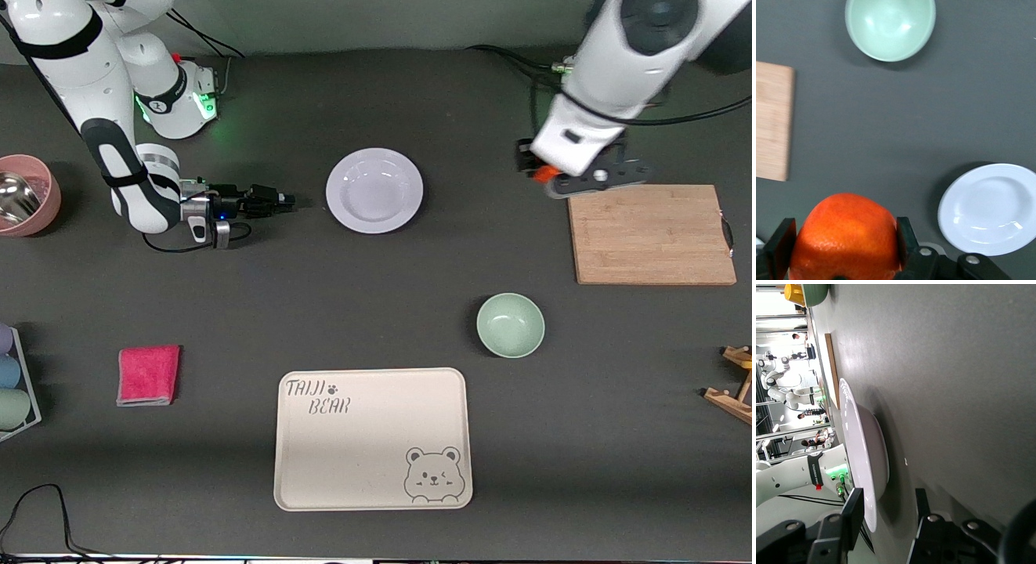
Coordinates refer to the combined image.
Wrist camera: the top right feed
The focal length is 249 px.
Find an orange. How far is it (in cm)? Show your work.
Location: (844, 242)
Endpoints: (795, 244), (897, 244)
Size in the image = 897 - 795 = 102 px
Physical size ≈ 5.6 cm
Distance from the camera = focal length × physical size / size in the image = 249 × 5.6 / 102 = 13.7 cm
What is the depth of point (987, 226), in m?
0.536
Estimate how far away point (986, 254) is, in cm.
54.1
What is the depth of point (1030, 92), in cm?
45.7
